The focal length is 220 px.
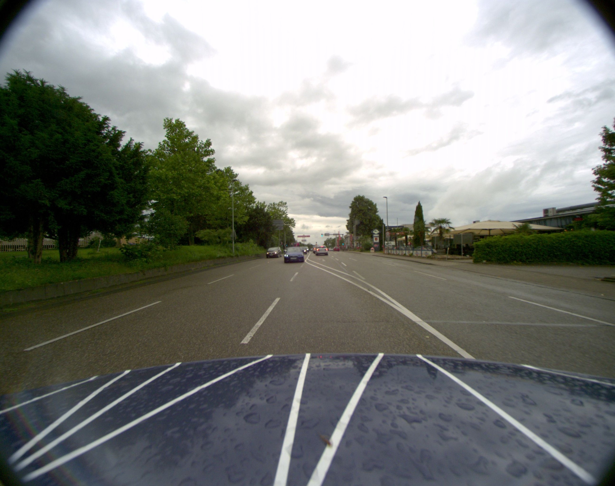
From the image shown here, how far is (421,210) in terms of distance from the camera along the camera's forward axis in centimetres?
2676

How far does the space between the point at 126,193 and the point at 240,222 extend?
67.3ft

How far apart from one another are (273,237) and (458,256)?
32.1 meters

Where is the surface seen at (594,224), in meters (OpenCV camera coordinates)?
(23.04, -1.71, 17.43)

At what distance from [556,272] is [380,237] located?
34410mm

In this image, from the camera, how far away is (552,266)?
47.7ft

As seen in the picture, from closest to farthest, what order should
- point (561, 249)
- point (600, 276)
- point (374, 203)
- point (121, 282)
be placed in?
point (121, 282) < point (600, 276) < point (561, 249) < point (374, 203)

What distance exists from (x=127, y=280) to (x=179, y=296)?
416 cm

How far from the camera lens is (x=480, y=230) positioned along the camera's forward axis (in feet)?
80.8

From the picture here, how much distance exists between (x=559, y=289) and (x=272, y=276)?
12182 mm

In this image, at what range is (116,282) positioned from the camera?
940 centimetres

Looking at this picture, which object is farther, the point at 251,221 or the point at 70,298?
the point at 251,221

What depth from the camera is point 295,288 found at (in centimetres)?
852

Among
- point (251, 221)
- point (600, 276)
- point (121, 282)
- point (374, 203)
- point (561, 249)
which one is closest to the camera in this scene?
point (121, 282)

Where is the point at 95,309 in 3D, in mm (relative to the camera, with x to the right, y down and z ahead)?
(-6537, 1959, 6613)

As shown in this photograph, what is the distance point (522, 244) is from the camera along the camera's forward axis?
1438 cm

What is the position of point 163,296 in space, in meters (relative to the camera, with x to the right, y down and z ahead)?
(-5.36, 1.89, 7.94)

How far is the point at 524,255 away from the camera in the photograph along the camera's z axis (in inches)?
567

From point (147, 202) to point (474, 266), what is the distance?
21340 millimetres

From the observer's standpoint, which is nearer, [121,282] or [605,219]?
[121,282]

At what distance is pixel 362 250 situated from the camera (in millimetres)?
49729

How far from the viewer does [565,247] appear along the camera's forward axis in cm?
1433

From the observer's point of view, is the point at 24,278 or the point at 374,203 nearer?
the point at 24,278
